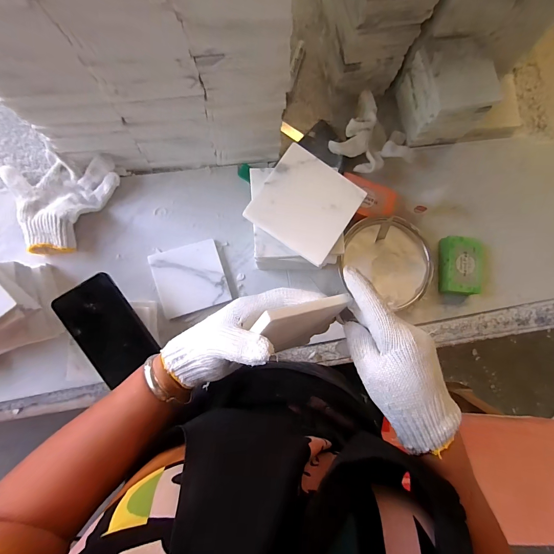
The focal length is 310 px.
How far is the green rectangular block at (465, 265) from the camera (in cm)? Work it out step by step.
Edge pixels: (462, 236), (462, 295)
Real size ~ 10.1 cm
Size in the image = 295 - 236 = 59 px
Depth = focal length * real size / size in the image = 310 * 10.1 / 59 = 53.1 cm
